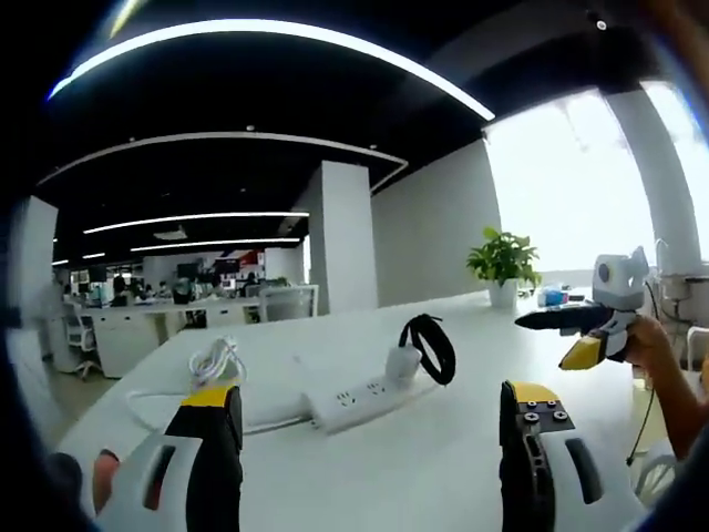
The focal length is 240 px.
Q1. What depth does the camera see point 170,223 at?
A1. 12.6 feet.

Q2. What's the front-to-back distance from the counter near 443,466 to the power strip near 360,401, relative to the camera?
A2. 0.3 feet.

Q3. What distance is the charger near 404,362 from the camera at?
A3. 0.9 feet.

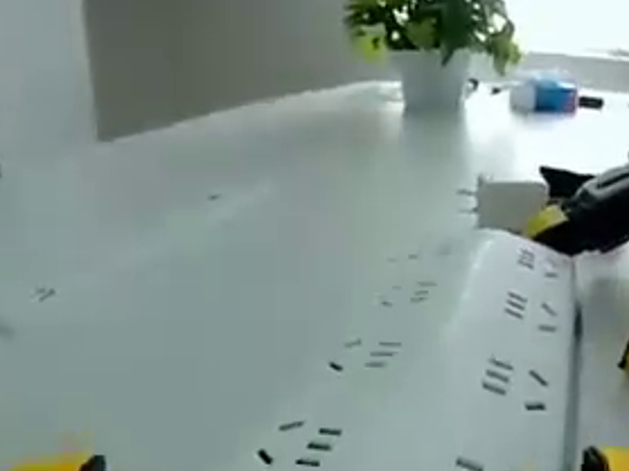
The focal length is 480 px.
Q4. What depth does the camera see the potted plant near 436,10 at?
A4. 2.6 feet.

Q5. What's the front-to-back distance from the long white power strip near 424,427 to point 492,134, relative to the camera?
A5. 1.8 feet.

Q6. What distance is the white desk near 109,325 from the camera at?
A6. 0.8 feet.

